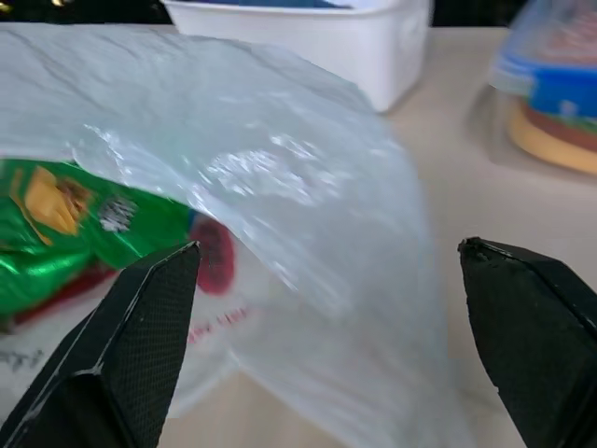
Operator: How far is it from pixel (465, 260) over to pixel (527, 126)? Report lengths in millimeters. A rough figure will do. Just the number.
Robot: 178
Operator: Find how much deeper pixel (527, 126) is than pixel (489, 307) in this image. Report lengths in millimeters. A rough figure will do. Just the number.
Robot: 142
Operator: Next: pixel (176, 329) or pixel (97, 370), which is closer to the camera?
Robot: pixel (97, 370)
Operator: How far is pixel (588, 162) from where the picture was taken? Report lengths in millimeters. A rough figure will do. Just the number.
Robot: 220
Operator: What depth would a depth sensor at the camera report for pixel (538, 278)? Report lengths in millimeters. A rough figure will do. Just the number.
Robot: 70
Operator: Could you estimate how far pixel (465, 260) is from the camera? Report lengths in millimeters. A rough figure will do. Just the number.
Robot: 98
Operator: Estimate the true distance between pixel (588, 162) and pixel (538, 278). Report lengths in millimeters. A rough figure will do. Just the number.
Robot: 205
